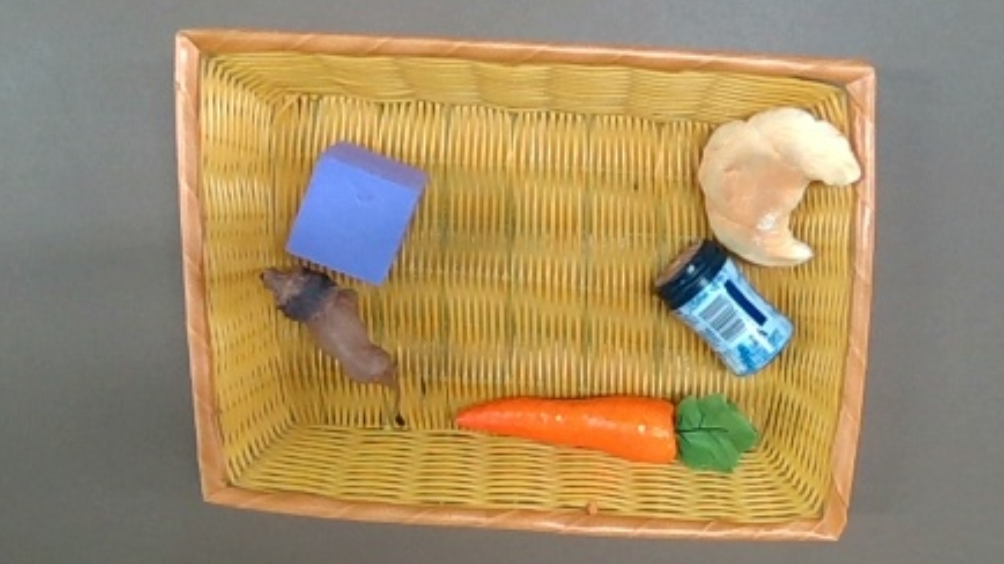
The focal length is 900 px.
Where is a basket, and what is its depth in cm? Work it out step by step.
Pixel: (558, 153)
Edge pixels: (187, 271), (868, 303)
Size in the image = sqrt((868 - 187)**2 + (303 - 271)**2) = 682 px
Physical size ~ 39.3 cm
Depth = focal length * physical size / size in the image = 900 * 39.3 / 682 = 51.9 cm
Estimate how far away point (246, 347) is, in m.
0.552
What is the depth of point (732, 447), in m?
0.553
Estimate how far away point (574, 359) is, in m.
0.585
